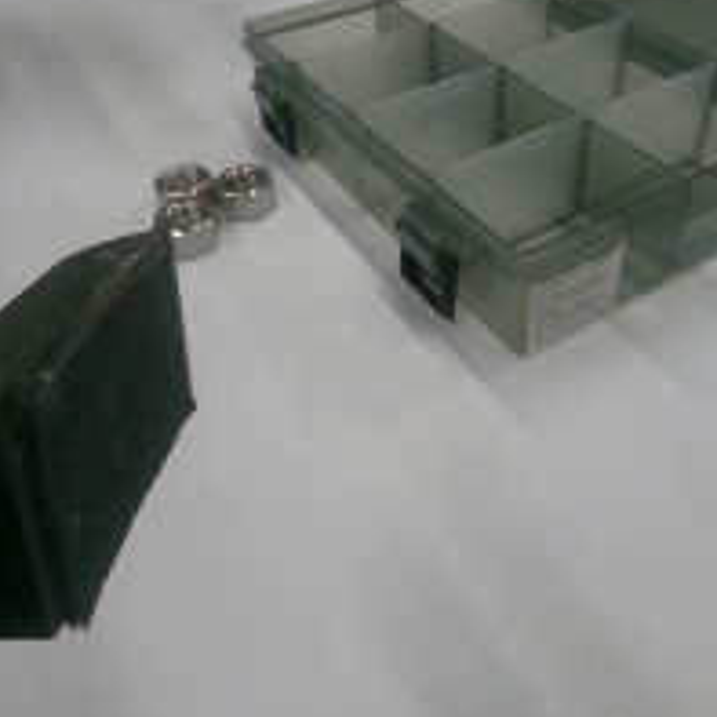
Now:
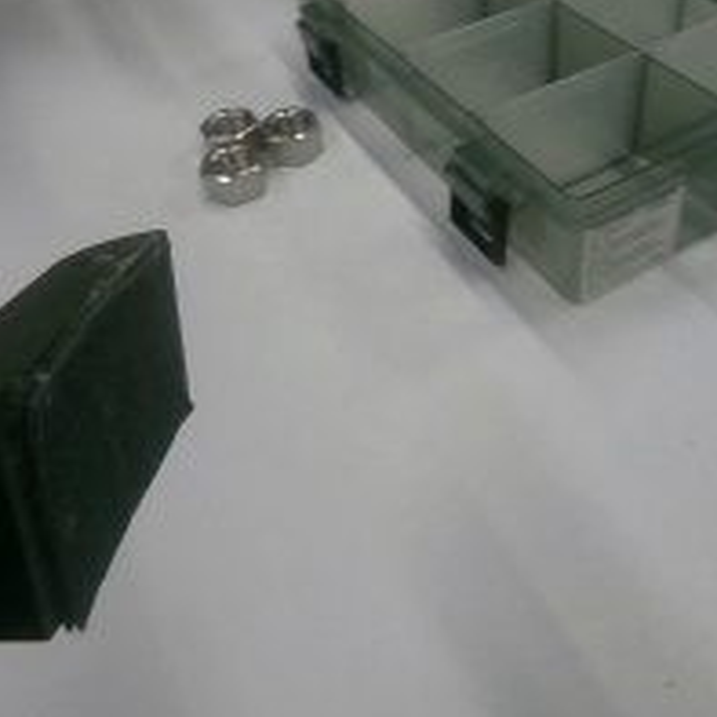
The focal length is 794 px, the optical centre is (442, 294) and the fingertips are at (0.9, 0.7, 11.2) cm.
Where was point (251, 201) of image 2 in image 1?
[203, 255]
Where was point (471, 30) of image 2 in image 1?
[422, 93]
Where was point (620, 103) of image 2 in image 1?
[563, 164]
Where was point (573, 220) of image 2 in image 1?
[519, 274]
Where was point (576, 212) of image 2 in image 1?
[522, 267]
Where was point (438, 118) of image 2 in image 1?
[389, 176]
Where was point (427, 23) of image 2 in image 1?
[379, 86]
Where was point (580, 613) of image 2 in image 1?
[530, 657]
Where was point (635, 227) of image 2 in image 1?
[578, 282]
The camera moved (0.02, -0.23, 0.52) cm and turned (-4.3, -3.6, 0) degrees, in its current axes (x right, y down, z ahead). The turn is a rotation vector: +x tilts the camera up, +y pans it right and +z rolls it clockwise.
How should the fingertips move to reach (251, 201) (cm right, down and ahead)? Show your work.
Same point in image 1: (203, 255)
Lens distortion: small
Corrected for the turn = (203, 255) rotated by (4.3, 3.6, 0) degrees = (255, 196)
Disparity in y = 196 − 201 = -5 px, too small to triangulate
Depth by eye ≈ 28.1 cm
Right of the camera = (x − centre x) × depth ÷ focal length = (251 − 442) × 28.1 ÷ 794 = -6.8 cm
Down from the camera = (y − centre y) × depth ÷ focal length = (201 − 294) × 28.1 ÷ 794 = -3.3 cm
Offset = (right, down, depth) − fingertips = (-6.8, -3.3, 28.1) − (0.9, 0.7, 11.2) = (-7.7, -4.0, 16.9) cm
Between the fingers? no
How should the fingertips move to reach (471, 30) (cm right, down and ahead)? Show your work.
Same point in image 1: (422, 93)
Lens distortion: small
Corrected for the turn = (422, 93) rotated by (4.3, 3.6, 0) degrees = (472, 28)
Disparity in y = 28 − 30 = -2 px, too small to triangulate
Depth by eye ≈ 27.0 cm
Right of the camera = (x − centre x) × depth ÷ focal length = (471 − 442) × 27.0 ÷ 794 = 1.0 cm
Down from the camera = (y − centre y) × depth ÷ focal length = (30 − 294) × 27.0 ÷ 794 = -9.0 cm
Offset = (right, down, depth) − fingertips = (1.0, -9.0, 27.0) − (0.9, 0.7, 11.2) = (0.1, -9.7, 15.8) cm
Between the fingers? no
